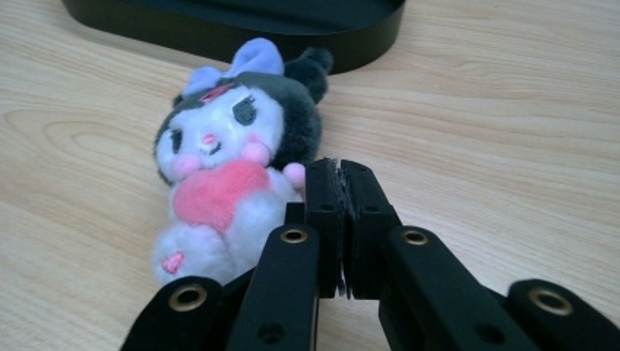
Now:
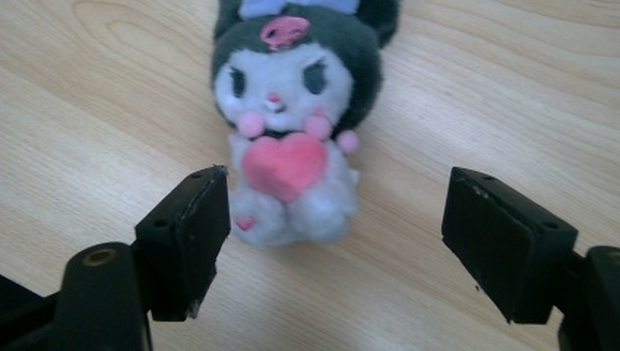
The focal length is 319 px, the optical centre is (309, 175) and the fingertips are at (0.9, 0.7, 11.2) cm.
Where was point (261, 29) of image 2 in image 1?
[197, 96]
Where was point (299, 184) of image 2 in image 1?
[232, 198]
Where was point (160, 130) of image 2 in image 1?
[101, 218]
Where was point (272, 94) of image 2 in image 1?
[206, 136]
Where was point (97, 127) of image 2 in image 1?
[28, 223]
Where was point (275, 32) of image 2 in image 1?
[210, 95]
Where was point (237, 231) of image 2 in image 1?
[164, 277]
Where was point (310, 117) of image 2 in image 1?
[245, 145]
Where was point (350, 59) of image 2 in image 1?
[276, 93]
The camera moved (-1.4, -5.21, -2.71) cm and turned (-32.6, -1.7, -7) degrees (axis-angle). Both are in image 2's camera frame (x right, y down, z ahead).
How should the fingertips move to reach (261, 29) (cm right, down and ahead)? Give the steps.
In image 1: (197, 96)
Lens distortion: small
Without the rotation = (197, 96) rotated by (32.6, 1.7, 7) degrees = (192, -180)
Shift in y = -180 − 29 = -209 px
Pixels from centre = -180 − 175 = -355 px
Depth = (focal length × move down − pixels from centre × move ahead) ÷ shift = (319 × (-5.21) − (-355) × (-2.71)) ÷ (-209) = (-1661.99 − 962.05) ÷ (-209) = -2624.04 ÷ (-209) = 12.6 cm
Right of the camera = (x − centre x) × depth ÷ focal length = (261 − 309) × 12.6 ÷ 319 = -1.9 cm
Down from the camera = (y − centre y) × depth ÷ focal length = (29 − 175) × 12.6 ÷ 319 = -5.8 cm
From the fingertips = (right, down, depth) − fingertips = (-1.9, -5.8, 12.6) − (0.9, 0.7, 11.2) = (-2.8, -6.5, 1.4) cm
Is that point where the fingertips would close? no
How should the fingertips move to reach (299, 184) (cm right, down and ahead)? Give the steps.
In image 1: (232, 198)
Lens distortion: small
Without the rotation = (232, 198) rotated by (32.6, 1.7, 7) degrees = (242, -8)
Shift in y = -8 − 184 = -192 px
Pixels from centre = -8 − 175 = -183 px
Depth = (focal length × move down − pixels from centre × move ahead) ÷ shift = (319 × (-5.21) − (-183) × (-2.71)) ÷ (-192) = (-1661.99 − 495.93) ÷ (-192) = -2157.92 ÷ (-192) = 11.2 cm
Right of the camera = (x − centre x) × depth ÷ focal length = (299 − 309) × 11.2 ÷ 319 = -0.4 cm
Down from the camera = (y − centre y) × depth ÷ focal length = (184 − 175) × 11.2 ÷ 319 = 0.3 cm
From the fingertips = (right, down, depth) − fingertips = (-0.4, 0.3, 11.2) − (0.9, 0.7, 11.2) = (-1.3, -0.4, 0.0) cm
Is that point where the fingertips would close? yes
